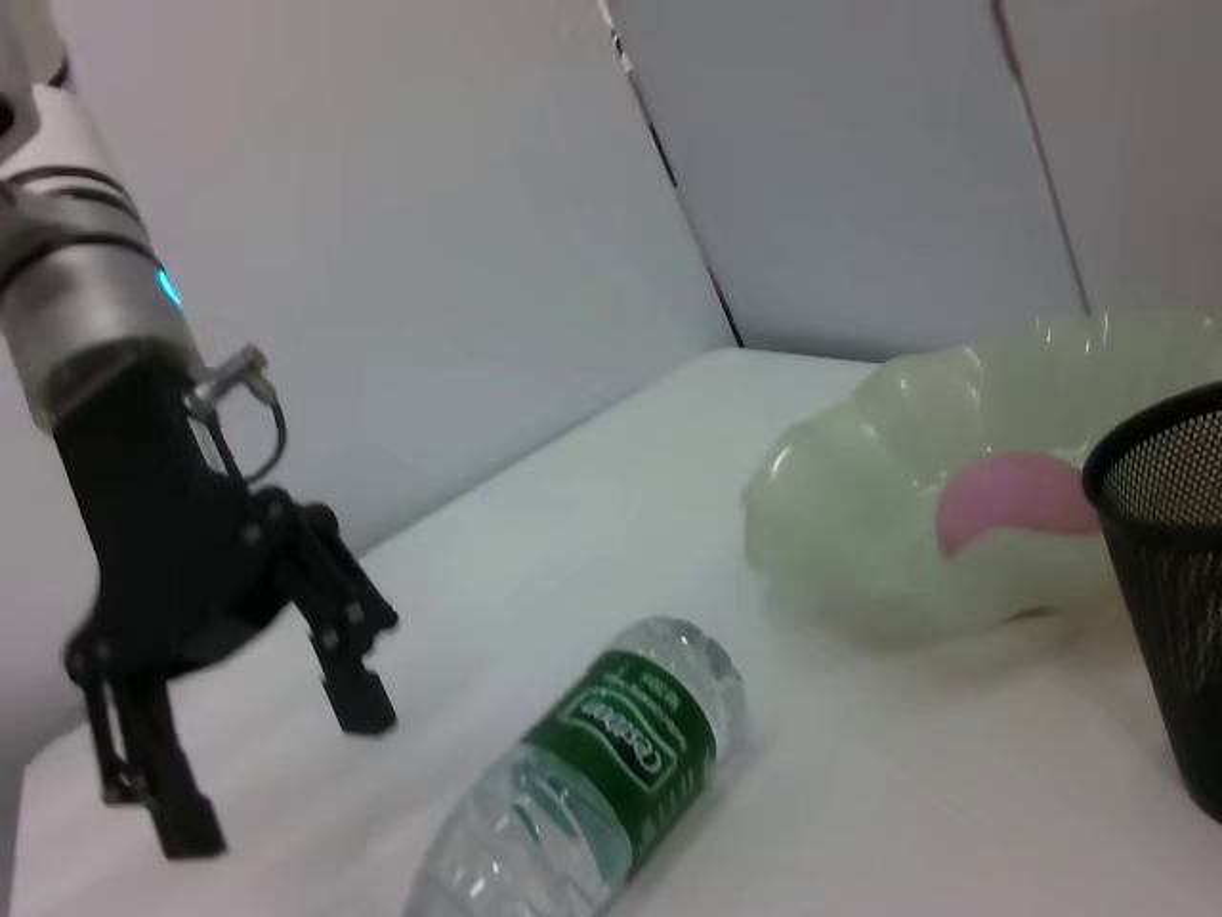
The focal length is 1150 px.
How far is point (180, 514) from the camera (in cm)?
39.3
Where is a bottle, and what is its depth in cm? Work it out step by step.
Position in the image: (594, 767)
Opposite edges: (516, 741), (650, 854)
Apparent size = sqrt((650 - 516)^2 + (854 - 741)^2) = 175 px
Real size ≈ 6.2 cm
Distance = focal length * real size / apparent size = 1150 * 6.2 / 175 = 40.7 cm
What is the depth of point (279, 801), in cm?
58.7
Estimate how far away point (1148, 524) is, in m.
0.290
